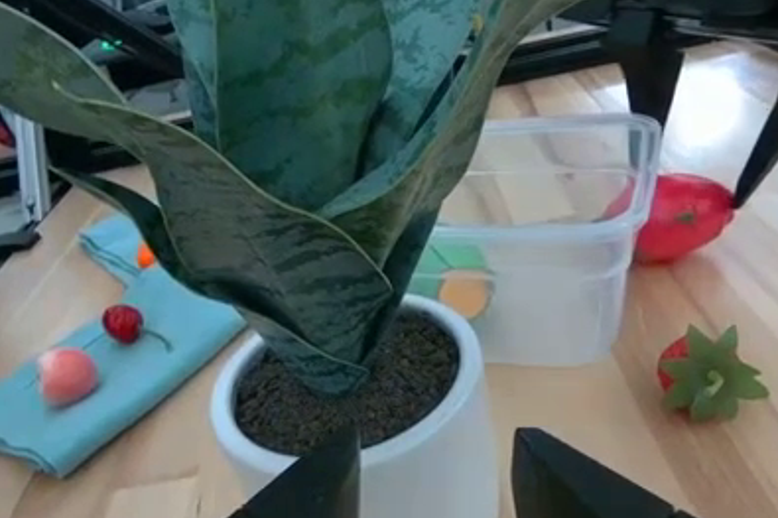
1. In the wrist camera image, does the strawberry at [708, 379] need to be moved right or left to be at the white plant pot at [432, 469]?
left
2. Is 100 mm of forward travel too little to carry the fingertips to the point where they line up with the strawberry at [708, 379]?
yep
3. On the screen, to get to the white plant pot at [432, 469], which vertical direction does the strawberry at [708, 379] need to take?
down
